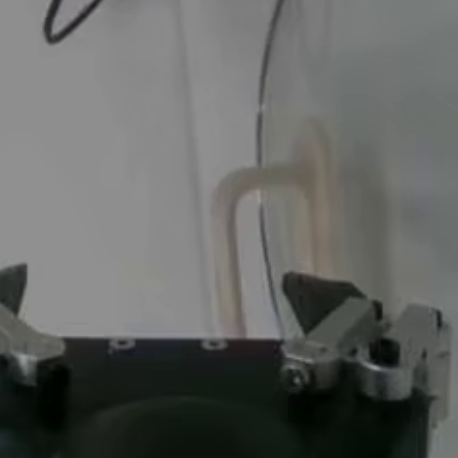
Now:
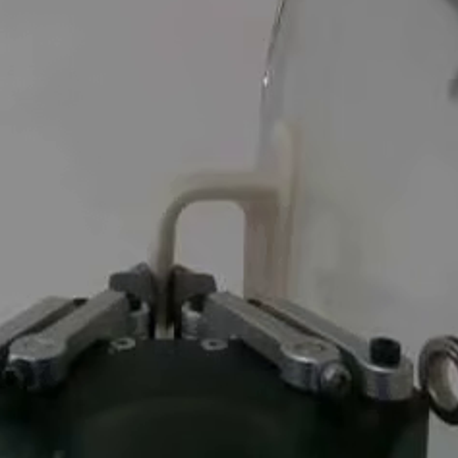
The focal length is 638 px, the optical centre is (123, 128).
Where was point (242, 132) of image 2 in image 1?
out of view
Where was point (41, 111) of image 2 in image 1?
out of view
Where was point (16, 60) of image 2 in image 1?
out of view
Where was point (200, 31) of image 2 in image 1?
out of view
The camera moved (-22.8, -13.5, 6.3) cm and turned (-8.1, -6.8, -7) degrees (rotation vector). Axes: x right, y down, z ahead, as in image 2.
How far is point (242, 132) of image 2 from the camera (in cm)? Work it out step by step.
Match in image 1: out of view, so can't triangulate
Estimated depth: about 51.5 cm
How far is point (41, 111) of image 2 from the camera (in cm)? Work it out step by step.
Match in image 1: out of view, so can't triangulate
Estimated depth: about 50.8 cm
